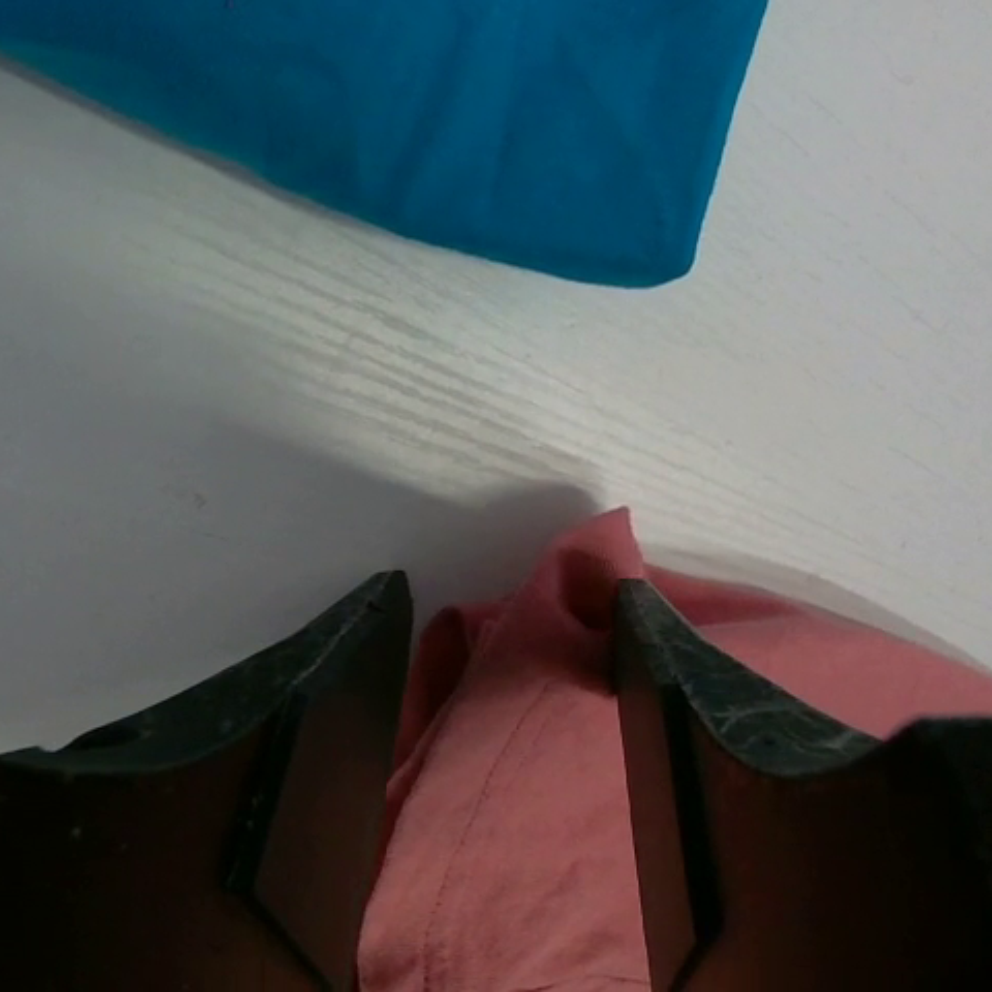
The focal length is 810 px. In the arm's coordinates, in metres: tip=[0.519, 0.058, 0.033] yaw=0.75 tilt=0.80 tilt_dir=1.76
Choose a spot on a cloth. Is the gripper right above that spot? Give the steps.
Cloth: at (507, 889)
Going straight down, the gripper lands at: (481, 577)
Error right in the image ≈ 0.003 m
Error up in the image ≈ -0.070 m
Image right, in the arm's axes = (cos(yaw), sin(yaw)) = (cos(0.75), sin(0.75)) = (0.732, 0.682)
Image up, in the arm's axes = (-sin(yaw), cos(yaw)) = (-0.682, 0.732)
Move = error right * image right + error up * image up = 0.003 * (0.732, 0.682) + (-0.070) * (-0.682, 0.732) = (0.050, -0.049) m
New position = tip + move = (0.519, 0.058) + (0.050, -0.049) = (0.569, 0.009) m
Distance to move = sqrt(0.050^2 + (-0.049)^2) = 0.070 m
Lined up (within 0.02 m)? 0.070 >= 0.02, so no
